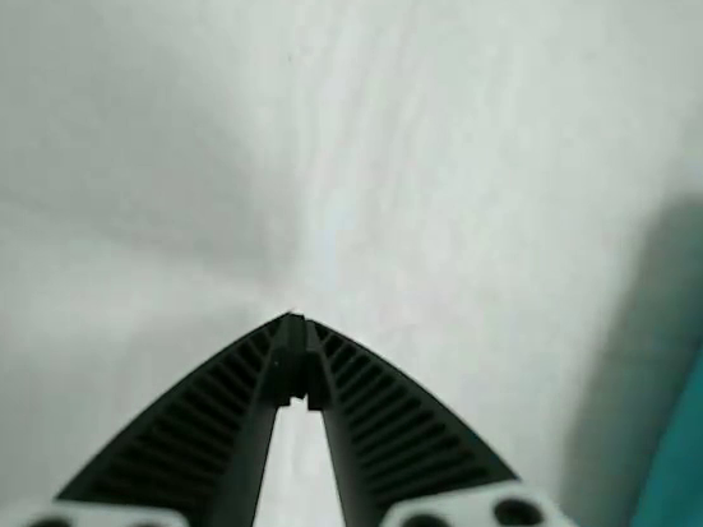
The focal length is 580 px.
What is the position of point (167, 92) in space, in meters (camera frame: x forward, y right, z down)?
(0.128, -0.041, -0.039)

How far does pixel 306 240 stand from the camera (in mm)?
144

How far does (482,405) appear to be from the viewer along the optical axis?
16.4cm

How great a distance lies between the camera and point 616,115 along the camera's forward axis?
0.444ft

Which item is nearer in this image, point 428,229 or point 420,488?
point 420,488

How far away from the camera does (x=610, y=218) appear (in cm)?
14.6

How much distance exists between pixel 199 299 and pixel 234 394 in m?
0.05

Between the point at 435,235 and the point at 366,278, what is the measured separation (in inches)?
0.81

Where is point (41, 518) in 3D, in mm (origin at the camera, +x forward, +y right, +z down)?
(73, -39, 32)

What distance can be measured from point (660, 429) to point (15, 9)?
196mm

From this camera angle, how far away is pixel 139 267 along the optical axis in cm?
14.3

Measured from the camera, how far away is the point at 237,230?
0.464 ft

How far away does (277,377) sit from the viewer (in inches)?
4.59

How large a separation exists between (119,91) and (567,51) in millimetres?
100

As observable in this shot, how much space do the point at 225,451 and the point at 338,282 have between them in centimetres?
6.5

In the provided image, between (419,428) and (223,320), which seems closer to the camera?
(419,428)

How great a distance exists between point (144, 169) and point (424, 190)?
6.7 centimetres

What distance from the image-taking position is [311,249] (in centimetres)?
14.5

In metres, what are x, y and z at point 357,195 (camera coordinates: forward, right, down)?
(0.140, 0.002, -0.016)

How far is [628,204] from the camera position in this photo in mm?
144

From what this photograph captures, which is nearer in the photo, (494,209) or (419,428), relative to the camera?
(419,428)
